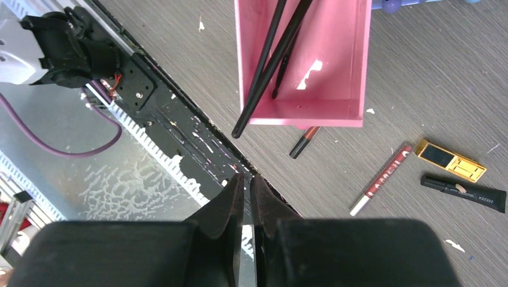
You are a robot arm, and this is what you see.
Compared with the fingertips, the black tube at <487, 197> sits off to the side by 0.307m right.
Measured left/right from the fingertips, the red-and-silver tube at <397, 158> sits 0.205m right.
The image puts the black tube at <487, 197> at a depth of 0.329m.
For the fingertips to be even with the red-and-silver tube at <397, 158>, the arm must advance 0.132m.
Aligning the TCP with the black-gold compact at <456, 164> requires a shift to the right.
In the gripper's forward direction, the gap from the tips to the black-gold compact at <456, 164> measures 0.109m.
